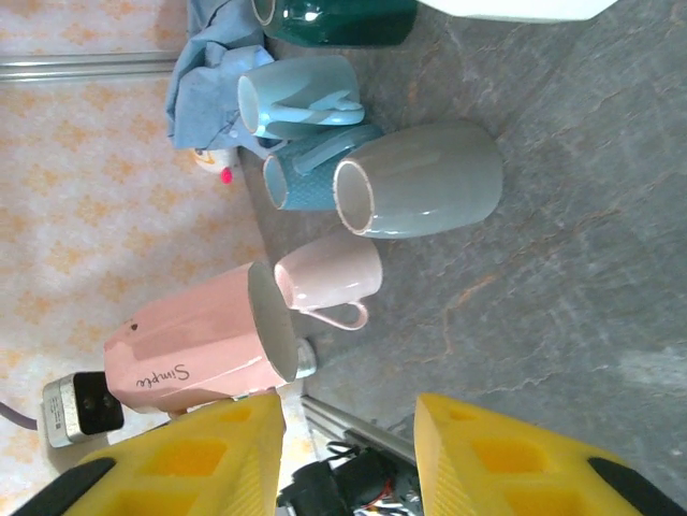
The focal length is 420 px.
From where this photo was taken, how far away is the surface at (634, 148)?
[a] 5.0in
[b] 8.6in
b
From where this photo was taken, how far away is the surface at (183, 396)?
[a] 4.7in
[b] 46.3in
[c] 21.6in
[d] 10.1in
d
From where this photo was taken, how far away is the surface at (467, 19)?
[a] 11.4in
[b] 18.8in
a
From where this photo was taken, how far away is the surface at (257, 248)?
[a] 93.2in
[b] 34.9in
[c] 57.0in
b
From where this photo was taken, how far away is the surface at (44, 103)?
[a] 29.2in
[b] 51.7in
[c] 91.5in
a
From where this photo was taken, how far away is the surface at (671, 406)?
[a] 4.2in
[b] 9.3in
b
